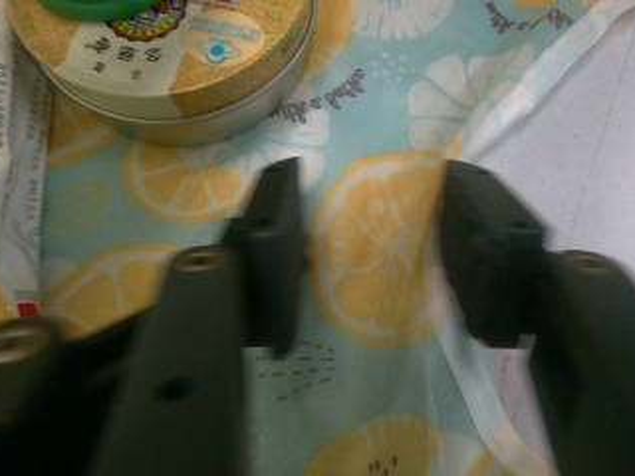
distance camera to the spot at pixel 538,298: 68 mm
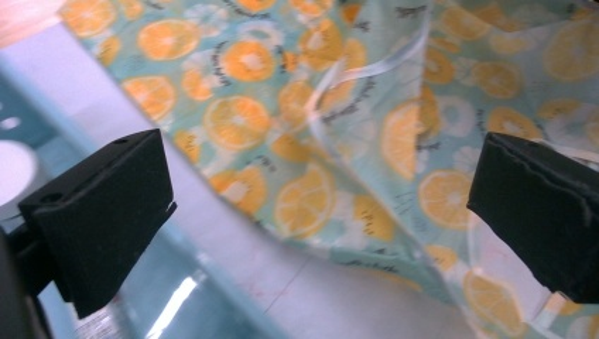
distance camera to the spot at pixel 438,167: 249 mm
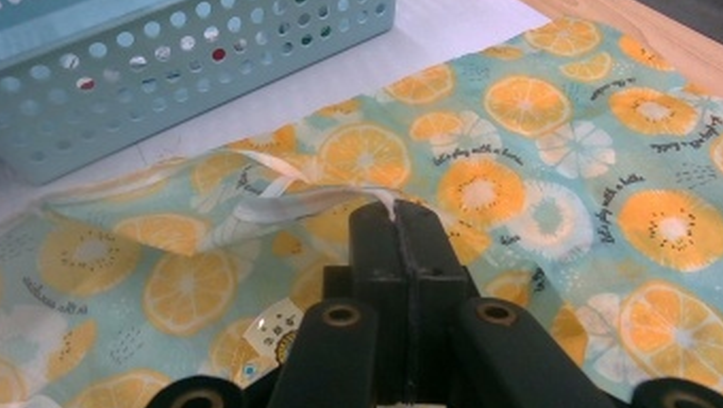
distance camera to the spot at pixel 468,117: 284 mm
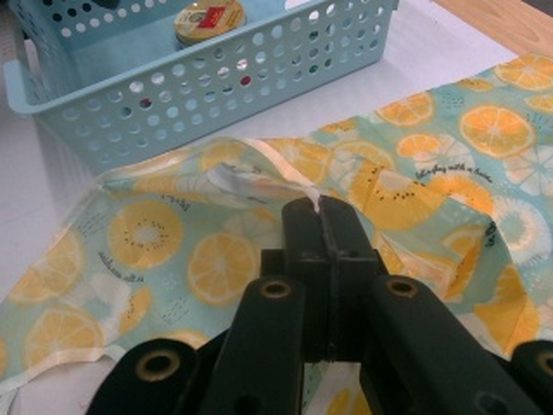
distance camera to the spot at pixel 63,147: 323 mm
